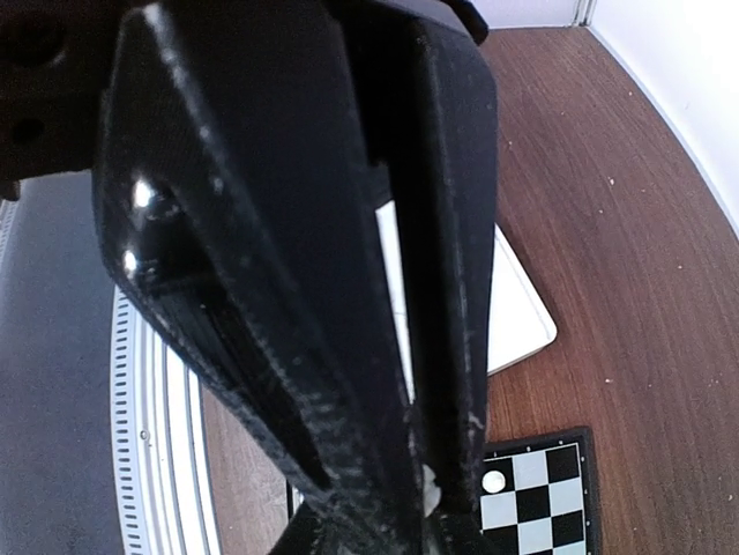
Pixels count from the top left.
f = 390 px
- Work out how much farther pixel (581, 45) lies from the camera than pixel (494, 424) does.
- 21.7 cm
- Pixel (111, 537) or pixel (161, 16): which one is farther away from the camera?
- Pixel (111, 537)
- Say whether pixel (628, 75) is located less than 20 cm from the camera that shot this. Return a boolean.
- False
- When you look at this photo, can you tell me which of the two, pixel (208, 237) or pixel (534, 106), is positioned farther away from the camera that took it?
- Pixel (534, 106)
